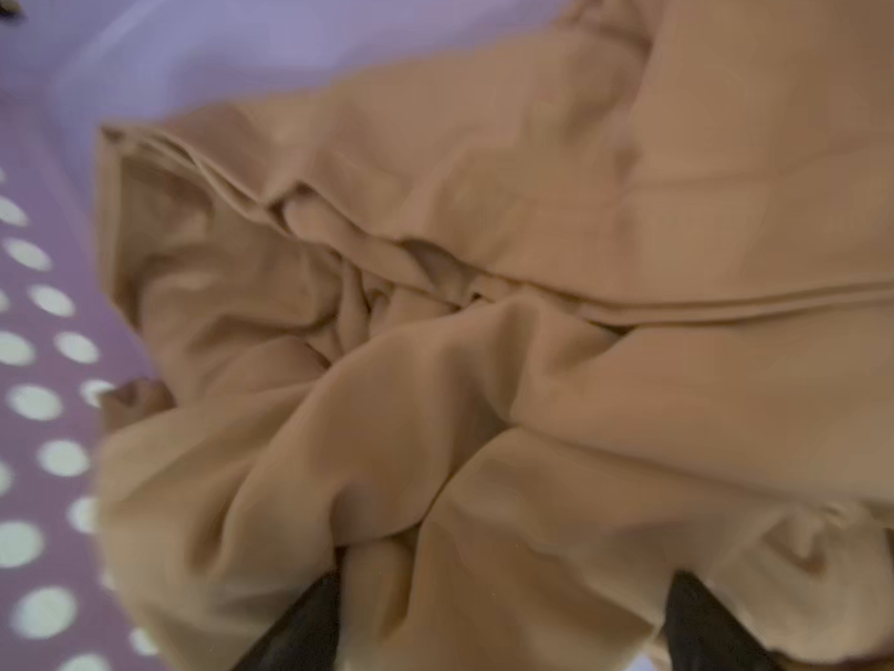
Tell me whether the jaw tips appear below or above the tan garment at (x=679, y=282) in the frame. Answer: Below.
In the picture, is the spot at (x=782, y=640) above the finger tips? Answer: No.
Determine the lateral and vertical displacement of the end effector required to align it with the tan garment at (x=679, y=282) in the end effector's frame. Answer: 4.2 cm to the right, then 5.5 cm up.
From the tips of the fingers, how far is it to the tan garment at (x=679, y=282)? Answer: Roughly 7.8 cm.
